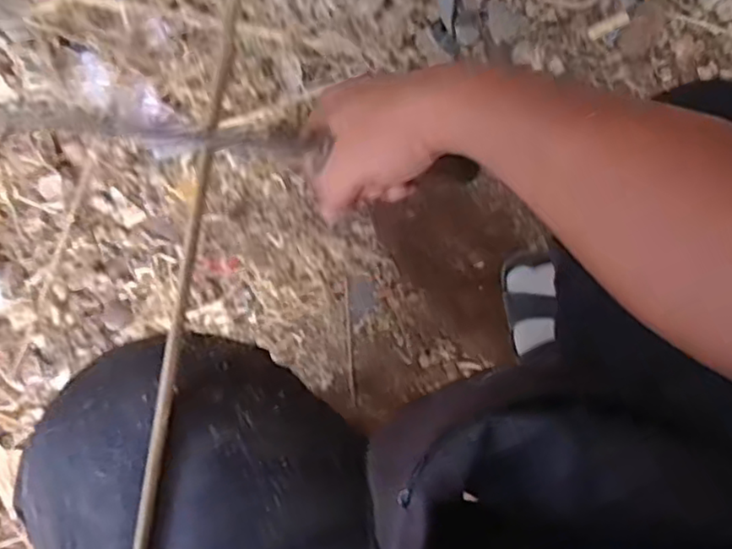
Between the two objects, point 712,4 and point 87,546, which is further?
point 712,4

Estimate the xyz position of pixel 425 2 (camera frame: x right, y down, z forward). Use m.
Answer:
(0.078, -0.346, 0.844)

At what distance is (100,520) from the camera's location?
1.265ft

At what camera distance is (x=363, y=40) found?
84.7 centimetres

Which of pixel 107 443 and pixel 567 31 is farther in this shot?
pixel 567 31

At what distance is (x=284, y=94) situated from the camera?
84.7 cm

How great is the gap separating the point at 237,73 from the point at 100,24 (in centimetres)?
18.3

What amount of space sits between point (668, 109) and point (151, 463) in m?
0.33

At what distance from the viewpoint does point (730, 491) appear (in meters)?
0.31

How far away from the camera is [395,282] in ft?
2.60

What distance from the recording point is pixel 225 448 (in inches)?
15.27

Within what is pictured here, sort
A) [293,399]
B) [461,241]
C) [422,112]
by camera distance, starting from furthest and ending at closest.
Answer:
[461,241] > [293,399] > [422,112]

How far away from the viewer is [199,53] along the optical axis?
84.7cm

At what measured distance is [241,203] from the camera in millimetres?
840

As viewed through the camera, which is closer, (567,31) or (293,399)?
(293,399)

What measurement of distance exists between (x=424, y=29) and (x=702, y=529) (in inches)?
27.57

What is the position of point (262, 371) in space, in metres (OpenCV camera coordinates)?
(-0.066, 0.063, 0.440)

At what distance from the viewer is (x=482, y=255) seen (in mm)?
784

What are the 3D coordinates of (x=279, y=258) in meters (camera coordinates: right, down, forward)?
(-0.102, -0.019, 0.822)

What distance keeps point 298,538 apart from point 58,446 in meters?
0.15

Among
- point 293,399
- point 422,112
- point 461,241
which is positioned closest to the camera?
point 422,112

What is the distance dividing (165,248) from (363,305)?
25.2 cm

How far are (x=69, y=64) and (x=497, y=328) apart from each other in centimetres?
60.5
